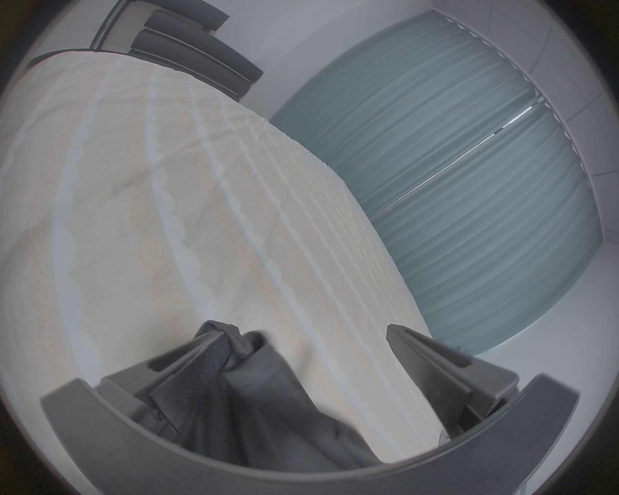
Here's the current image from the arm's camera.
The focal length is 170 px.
Query: From where this photo was taken, how far away is pixel <168, 339>?
Result: Depth: 0.07 meters.
Query: From where this photo was taken, how far away is pixel <352, 107>?
Result: Depth: 1.26 meters.
Query: From where this photo was taken, how far away is pixel <212, 360>?
Result: Depth: 0.07 meters.
Query: From where this photo was taken, how far away is pixel <346, 100>?
Result: Depth: 1.28 meters.
